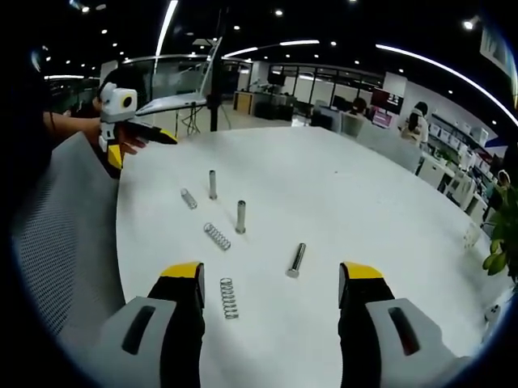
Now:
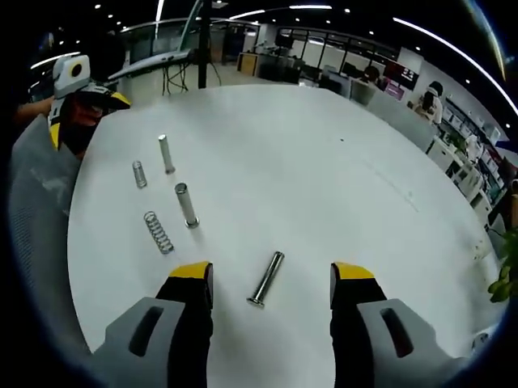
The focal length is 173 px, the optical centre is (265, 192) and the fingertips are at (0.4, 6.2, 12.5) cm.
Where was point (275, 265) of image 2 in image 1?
[301, 251]
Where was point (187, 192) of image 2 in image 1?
[244, 206]
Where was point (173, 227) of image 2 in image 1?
[227, 233]
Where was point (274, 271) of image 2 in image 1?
[301, 254]
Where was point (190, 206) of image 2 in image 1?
[243, 217]
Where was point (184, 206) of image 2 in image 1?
[239, 217]
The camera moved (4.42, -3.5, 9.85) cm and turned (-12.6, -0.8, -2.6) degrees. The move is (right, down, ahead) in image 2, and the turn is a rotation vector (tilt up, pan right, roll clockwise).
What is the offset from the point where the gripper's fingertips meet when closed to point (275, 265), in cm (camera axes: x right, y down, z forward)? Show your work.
Same point in image 1: (301, 251)
Lens distortion: small
Without the rotation = (301, 251) rotated by (12.6, 0.8, 2.6) degrees = (300, 213)
Disparity in y = 213 − 265 = -52 px
Pixels from centre = 213 − 192 = 21 px
Depth = (focal length × move down − pixels from centre × move ahead) ÷ disparity = (173 × (-3.5) − 21 × 9.85) ÷ (-52) = (-605.5 − 206.85) ÷ (-52) = -812.35 ÷ (-52) = 15.6 cm
Right of the camera ≈ 1.0 cm
Down from the camera ≈ 7.1 cm
Offset = (right, down, depth) − fingertips = (1.0, 7.1, 15.6) − (0.4, 6.2, 12.5) = (0.6, 0.9, 3.1) cm
Would closing now pinch that exact spot? no
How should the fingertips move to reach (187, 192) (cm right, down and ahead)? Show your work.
Same point in image 1: (244, 206)
Lens distortion: too large to triangulate
Depth ≈ 13.9 cm
Right of the camera ≈ -6.8 cm
Down from the camera ≈ 0.0 cm
Offset = (right, down, depth) − fingertips = (-6.8, 0.0, 13.9) − (0.4, 6.2, 12.5) = (-7.2, -6.2, 1.4) cm
Would closing now pinch that exact spot? no
